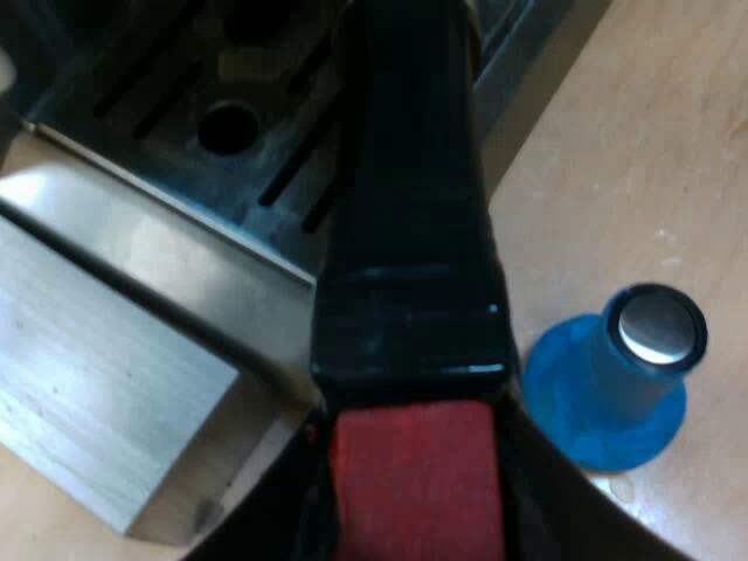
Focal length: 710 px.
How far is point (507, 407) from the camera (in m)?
0.107
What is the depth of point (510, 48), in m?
0.225
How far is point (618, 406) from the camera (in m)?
0.197
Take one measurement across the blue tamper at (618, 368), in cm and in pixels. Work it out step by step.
Real size ≈ 4.8 cm
Opposite edges: (589, 313), (661, 451)
Size in the image = √((661 − 589)² + (451 − 313)²) = 156 px
